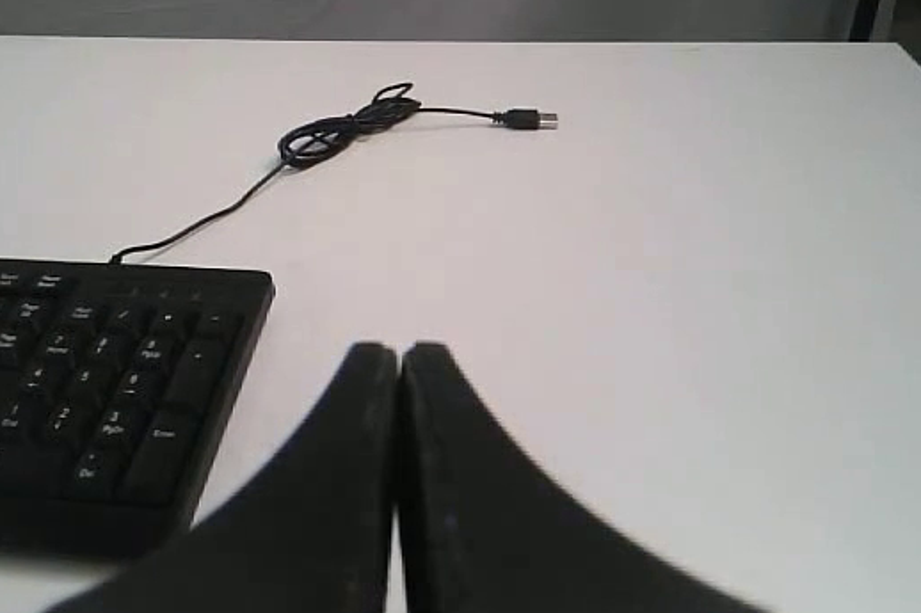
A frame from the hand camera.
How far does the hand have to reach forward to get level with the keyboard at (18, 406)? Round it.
18 centimetres
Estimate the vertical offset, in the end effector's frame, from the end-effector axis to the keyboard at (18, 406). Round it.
Down by 11 centimetres
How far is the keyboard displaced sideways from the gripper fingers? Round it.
Left by 14 centimetres
